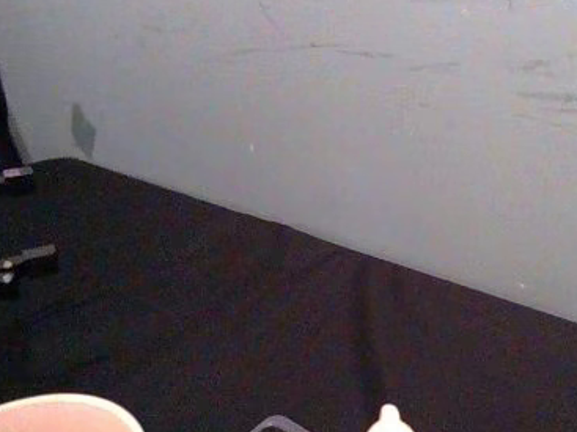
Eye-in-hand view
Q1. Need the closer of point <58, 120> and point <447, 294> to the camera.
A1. point <447, 294>

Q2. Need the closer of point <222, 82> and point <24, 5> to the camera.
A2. point <222, 82>

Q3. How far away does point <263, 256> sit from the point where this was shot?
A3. approximately 56.5 cm

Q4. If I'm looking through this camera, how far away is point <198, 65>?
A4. approximately 62.0 cm

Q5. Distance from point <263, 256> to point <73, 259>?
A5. approximately 19.2 cm

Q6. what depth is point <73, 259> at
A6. approximately 61.9 cm

